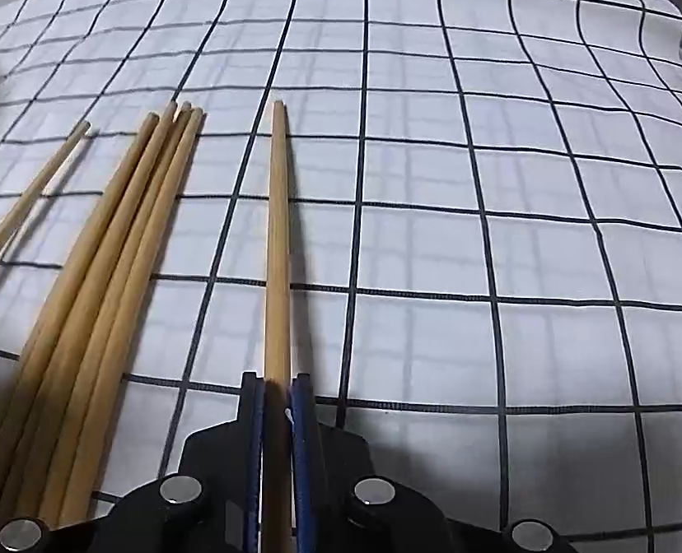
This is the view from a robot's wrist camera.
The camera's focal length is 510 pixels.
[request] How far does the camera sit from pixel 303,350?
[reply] 153 mm
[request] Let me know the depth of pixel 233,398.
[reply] 142 mm
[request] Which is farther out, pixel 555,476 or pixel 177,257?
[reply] Pixel 177,257
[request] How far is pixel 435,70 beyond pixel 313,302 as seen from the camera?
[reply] 84 mm
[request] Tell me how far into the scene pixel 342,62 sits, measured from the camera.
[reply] 251 mm
